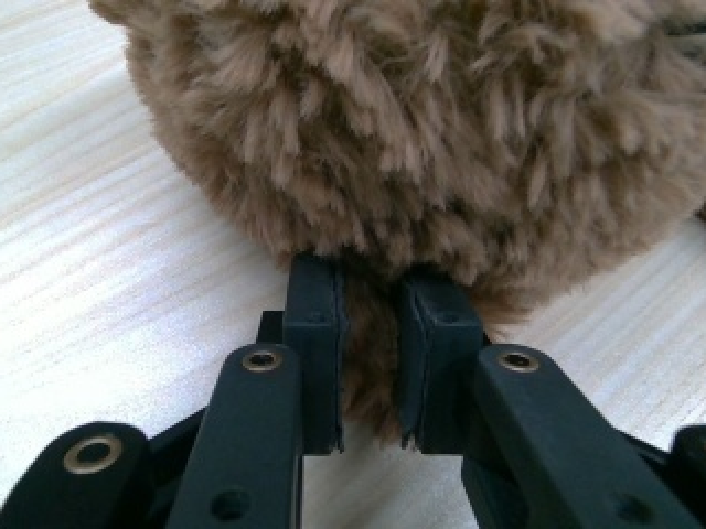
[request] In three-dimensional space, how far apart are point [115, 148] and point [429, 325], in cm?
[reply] 12.1cm
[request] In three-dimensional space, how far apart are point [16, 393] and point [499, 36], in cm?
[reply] 11.8cm
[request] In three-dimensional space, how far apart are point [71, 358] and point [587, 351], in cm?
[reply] 12.2cm
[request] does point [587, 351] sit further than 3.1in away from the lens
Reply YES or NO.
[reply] YES
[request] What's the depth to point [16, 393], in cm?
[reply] 10.3cm
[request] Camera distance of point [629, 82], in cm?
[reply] 6.6cm
